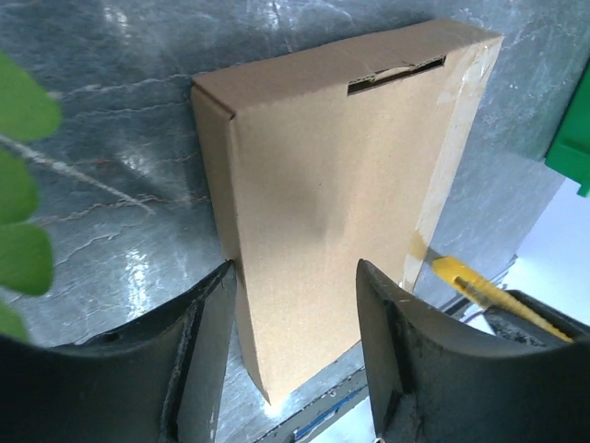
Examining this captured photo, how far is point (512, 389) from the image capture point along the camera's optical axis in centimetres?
4.4

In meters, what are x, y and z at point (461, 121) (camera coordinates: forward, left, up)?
(0.174, -0.078, 0.049)

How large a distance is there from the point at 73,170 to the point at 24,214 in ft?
0.062

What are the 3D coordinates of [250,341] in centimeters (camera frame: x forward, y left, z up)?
(17.9, 2.5, -5.9)

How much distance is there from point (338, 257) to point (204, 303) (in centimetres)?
8.7

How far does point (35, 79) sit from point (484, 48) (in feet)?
0.532

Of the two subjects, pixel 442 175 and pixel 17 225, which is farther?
pixel 442 175

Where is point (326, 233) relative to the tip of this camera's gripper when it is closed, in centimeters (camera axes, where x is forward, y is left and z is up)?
(0.6, -1.3, 1.4)

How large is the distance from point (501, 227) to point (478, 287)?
327 mm

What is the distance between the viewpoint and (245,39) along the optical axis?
118mm

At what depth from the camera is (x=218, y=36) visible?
0.369 feet

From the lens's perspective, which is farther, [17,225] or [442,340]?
[17,225]

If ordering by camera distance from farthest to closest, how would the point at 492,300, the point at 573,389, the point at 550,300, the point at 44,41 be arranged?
the point at 550,300 > the point at 492,300 > the point at 44,41 > the point at 573,389

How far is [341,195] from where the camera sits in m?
0.146

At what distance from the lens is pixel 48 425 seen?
0.042 metres

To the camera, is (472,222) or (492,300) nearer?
(492,300)

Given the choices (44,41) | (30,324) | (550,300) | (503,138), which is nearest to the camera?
(44,41)

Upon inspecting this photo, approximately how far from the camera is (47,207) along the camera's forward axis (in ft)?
0.355

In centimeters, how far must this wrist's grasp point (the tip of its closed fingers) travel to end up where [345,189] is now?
3.8

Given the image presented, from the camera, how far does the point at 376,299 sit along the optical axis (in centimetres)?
10.5

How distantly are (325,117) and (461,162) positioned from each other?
209 mm

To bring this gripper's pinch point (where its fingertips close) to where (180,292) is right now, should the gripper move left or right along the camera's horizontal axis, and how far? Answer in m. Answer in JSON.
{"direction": "left", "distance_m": 0.053}

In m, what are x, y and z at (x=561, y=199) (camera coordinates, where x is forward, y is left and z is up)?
(0.665, -0.485, 0.042)

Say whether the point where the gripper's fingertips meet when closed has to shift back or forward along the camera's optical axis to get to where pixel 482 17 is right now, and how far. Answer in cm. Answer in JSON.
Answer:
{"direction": "forward", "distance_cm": 4.7}

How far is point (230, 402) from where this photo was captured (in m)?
0.265

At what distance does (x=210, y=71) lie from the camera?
117 millimetres

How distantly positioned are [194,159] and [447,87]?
10.7cm
